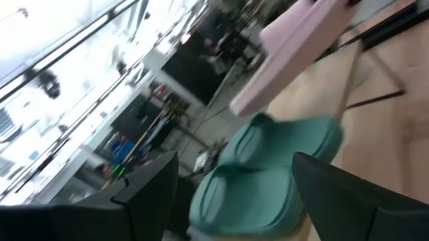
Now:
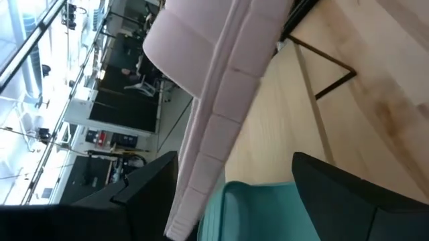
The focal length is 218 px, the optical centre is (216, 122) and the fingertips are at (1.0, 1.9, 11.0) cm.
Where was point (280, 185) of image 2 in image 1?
[301, 121]
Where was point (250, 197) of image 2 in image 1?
[272, 130]
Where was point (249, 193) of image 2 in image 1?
[273, 127]
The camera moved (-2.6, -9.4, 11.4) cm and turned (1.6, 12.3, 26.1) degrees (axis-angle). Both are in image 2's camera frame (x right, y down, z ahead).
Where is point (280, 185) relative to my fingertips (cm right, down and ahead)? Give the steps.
Same point in image 1: (301, 121)
Lens distortion: small
Without the rotation = (301, 121) rotated by (-1.6, -12.3, -26.1) degrees = (245, 102)
Shift in y = 102 − 185 = -83 px
Pixels from centre = 102 − 122 = -20 px
Depth = (focal length × move down − pixels from centre × move ahead) ÷ shift = (218 × (-9.4) − (-20) × 11.4) ÷ (-83) = (-2049.2 − (-228)) ÷ (-83) = -1821.2 ÷ (-83) = 21.9 cm
Right of the camera = (x − centre x) × depth ÷ focal length = (280 − 216) × 21.9 ÷ 218 = 6.4 cm
Down from the camera = (y − centre y) × depth ÷ focal length = (185 − 122) × 21.9 ÷ 218 = 6.3 cm
Offset = (right, down, depth) − fingertips = (6.4, 6.3, 21.9) − (1.0, 1.9, 11.0) = (5.4, 4.4, 10.9) cm
Between the fingers? no
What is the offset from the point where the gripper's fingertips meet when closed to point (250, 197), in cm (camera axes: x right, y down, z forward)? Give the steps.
Same point in image 1: (272, 130)
Lens distortion: small
Without the rotation = (272, 130) rotated by (-1.6, -12.3, -26.1) degrees = (225, 121)
Shift in y = 121 − 197 = -76 px
Pixels from centre = 121 − 122 = -1 px
Depth = (focal length × move down − pixels from centre × move ahead) ÷ shift = (218 × (-9.4) − (-1) × 11.4) ÷ (-76) = (-2049.2 − (-11.4)) ÷ (-76) = -2037.8 ÷ (-76) = 26.8 cm
Right of the camera = (x − centre x) × depth ÷ focal length = (250 − 216) × 26.8 ÷ 218 = 4.2 cm
Down from the camera = (y − centre y) × depth ÷ focal length = (197 − 122) × 26.8 ÷ 218 = 9.2 cm
Offset = (right, down, depth) − fingertips = (4.2, 9.2, 26.8) − (1.0, 1.9, 11.0) = (3.2, 7.3, 15.8) cm
Between the fingers? no
